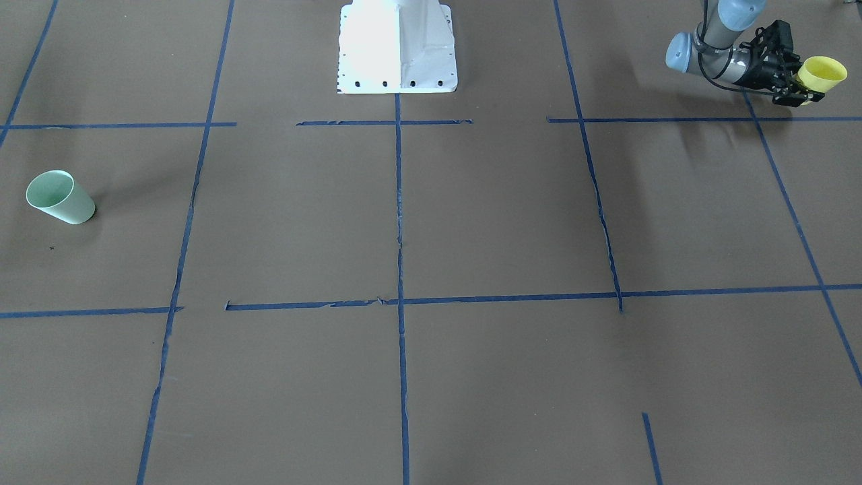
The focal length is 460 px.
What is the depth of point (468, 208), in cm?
92.5
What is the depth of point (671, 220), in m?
0.93
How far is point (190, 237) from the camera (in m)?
0.87
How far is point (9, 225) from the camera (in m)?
0.86
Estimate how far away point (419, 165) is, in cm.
95.8
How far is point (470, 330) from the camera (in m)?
0.82
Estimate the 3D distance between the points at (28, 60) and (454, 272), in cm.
104.2
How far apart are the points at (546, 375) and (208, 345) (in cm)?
58.0
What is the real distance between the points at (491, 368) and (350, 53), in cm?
75.4
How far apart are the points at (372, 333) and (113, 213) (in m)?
0.55
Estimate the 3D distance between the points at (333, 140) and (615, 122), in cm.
61.7
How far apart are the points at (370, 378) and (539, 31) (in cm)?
90.2
